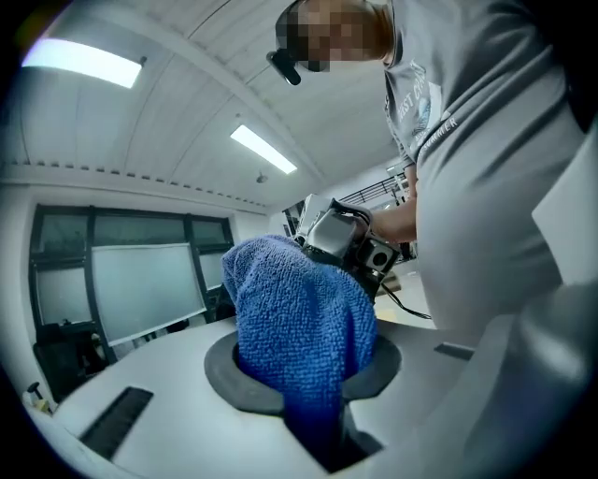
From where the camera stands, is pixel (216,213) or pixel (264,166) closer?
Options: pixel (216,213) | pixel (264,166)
pixel (264,166)
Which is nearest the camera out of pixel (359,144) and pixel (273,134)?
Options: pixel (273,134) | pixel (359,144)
pixel (273,134)
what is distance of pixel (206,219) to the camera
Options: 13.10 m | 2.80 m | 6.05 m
2.80 m
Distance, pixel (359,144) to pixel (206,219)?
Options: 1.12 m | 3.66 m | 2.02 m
3.66 m
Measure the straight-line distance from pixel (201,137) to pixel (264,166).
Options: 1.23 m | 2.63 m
1.23 m
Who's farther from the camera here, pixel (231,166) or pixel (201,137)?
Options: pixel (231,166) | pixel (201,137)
pixel (231,166)
